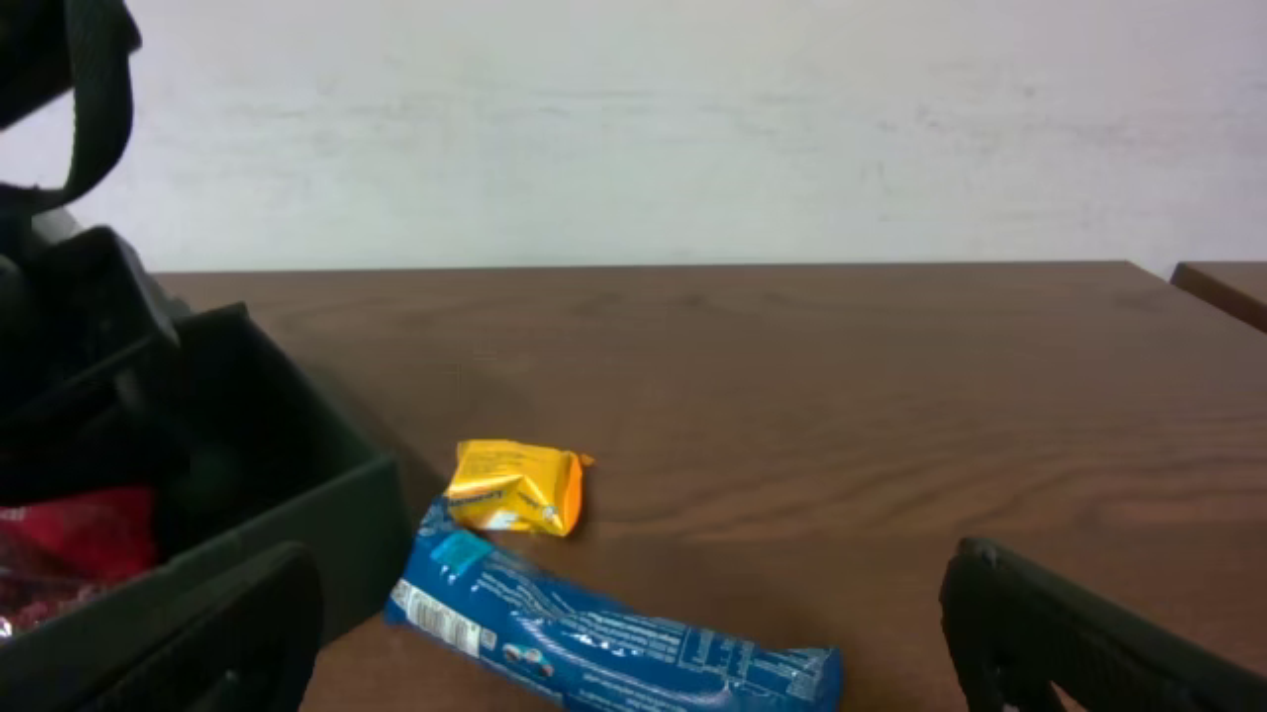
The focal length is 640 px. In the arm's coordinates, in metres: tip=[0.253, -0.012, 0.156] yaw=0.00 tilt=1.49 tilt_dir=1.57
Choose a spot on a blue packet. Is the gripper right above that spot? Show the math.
Blue packet: pixel (604, 659)
Spot straight below the gripper: below the picture
Error right in the picture ≈ -0.011 m
Error up in the picture ≈ 0.076 m
Picture right, in the arm's axes = (cos(yaw), sin(yaw)) = (cos(0.00), sin(0.00)) = (1.000, 0.000)
Picture up, in the arm's axes = (-sin(yaw), cos(yaw)) = (0.000, 1.000)
Move = error right · picture right + error up · picture up = -0.011 · (1.000, 0.000) + 0.076 · (0.000, 1.000) = (-0.011, 0.076) m
Target = tip + move = (0.253, -0.012) + (-0.011, 0.076) = (0.242, 0.064) m
Distance to move = √((-0.011)² + 0.076²) = 0.077 m
Lined up (within 0.02 m)? 0.077 ≥ 0.02, so no
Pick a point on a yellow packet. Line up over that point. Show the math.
Yellow packet: pixel (511, 493)
Spot straight below the gripper: below the picture
Error right in the picture ≈ -0.059 m
Error up in the picture ≈ 0.170 m
Picture right, in the arm's axes = (cos(yaw), sin(yaw)) = (cos(0.00), sin(0.00)) = (1.000, 0.000)
Picture up, in the arm's axes = (-sin(yaw), cos(yaw)) = (0.000, 1.000)
Move = error right · picture right + error up · picture up = -0.059 · (1.000, 0.000) + 0.170 · (0.000, 1.000) = (-0.059, 0.170) m
Target = tip + move = (0.253, -0.012) + (-0.059, 0.170) = (0.194, 0.158) m
Distance to move = √((-0.059)² + 0.170²) = 0.180 m
Lined up already (within 0.02 m)? 0.180 ≥ 0.02, so no
